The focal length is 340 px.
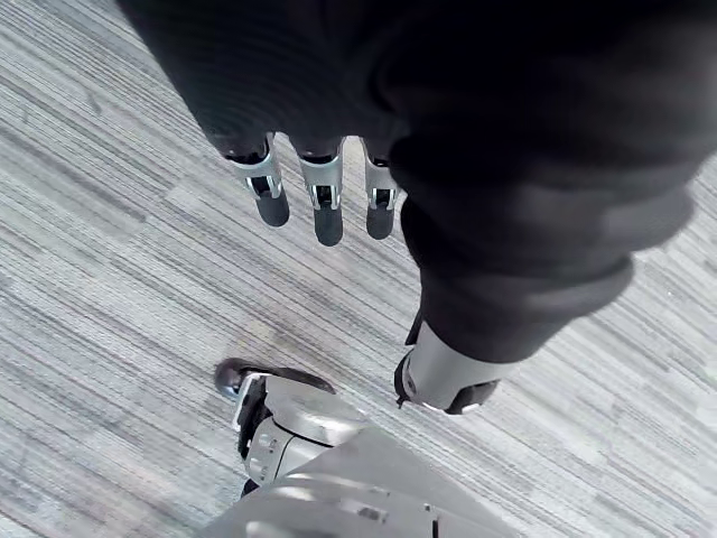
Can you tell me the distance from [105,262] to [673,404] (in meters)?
1.108

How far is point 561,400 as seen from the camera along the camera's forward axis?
0.657 m

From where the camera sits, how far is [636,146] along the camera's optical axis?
0.167 ft

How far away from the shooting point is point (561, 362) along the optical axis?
26.34 inches

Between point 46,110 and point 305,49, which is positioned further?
point 46,110

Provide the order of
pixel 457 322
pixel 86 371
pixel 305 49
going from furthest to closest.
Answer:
pixel 86 371
pixel 457 322
pixel 305 49

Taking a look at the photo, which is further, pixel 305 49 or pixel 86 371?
pixel 86 371

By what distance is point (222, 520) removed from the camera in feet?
0.516

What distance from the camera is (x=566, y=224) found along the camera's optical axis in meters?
0.062

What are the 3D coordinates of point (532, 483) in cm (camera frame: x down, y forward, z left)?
(36.5, 61.8, -29.7)

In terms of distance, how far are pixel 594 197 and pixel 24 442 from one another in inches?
28.22

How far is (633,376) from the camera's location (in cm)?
70.5

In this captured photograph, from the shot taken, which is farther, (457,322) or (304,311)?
(304,311)

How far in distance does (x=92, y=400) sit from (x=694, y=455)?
3.723 feet

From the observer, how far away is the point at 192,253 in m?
0.550

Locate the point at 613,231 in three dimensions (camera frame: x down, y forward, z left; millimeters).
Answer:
(-9, 64, -46)

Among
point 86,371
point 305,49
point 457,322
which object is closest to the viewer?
point 305,49

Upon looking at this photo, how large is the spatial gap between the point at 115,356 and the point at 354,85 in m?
0.605

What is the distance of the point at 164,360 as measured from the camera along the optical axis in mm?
526

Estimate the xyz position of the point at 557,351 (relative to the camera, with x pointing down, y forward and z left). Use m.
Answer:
(0.137, 0.670, -0.371)

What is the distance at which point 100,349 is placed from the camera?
51.1 cm

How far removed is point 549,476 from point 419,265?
724 millimetres

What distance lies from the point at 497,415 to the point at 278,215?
1.944ft
